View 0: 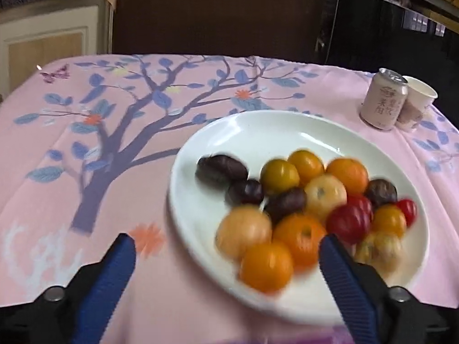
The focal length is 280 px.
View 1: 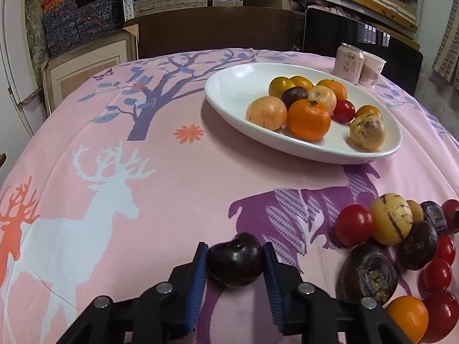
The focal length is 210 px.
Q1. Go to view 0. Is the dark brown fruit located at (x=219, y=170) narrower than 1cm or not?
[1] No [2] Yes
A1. 1

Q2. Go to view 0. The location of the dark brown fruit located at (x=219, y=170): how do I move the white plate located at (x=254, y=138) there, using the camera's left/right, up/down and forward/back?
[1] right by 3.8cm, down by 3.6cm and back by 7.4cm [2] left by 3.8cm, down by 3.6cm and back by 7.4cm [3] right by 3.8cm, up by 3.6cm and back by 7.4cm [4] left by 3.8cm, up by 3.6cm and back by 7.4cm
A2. 2

